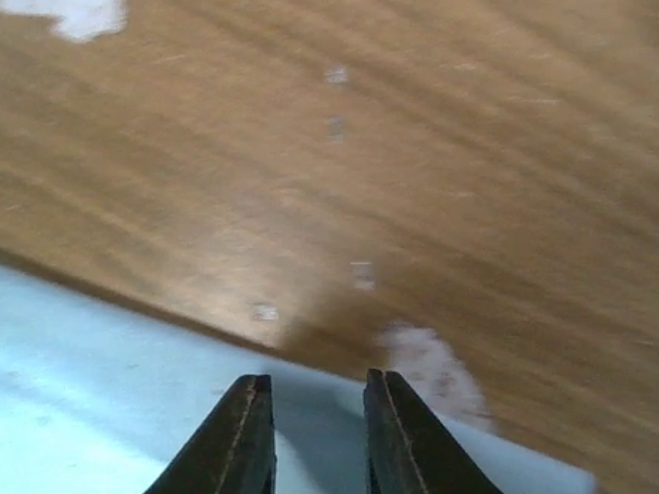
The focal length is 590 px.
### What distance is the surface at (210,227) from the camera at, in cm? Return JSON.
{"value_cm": 10.0}

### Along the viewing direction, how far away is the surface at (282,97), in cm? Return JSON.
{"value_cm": 9.3}

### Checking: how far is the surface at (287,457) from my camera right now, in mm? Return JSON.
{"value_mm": 104}

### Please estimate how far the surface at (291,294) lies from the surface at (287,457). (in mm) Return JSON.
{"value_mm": 29}

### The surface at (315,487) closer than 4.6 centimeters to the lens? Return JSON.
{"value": false}

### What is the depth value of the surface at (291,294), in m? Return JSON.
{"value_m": 0.099}

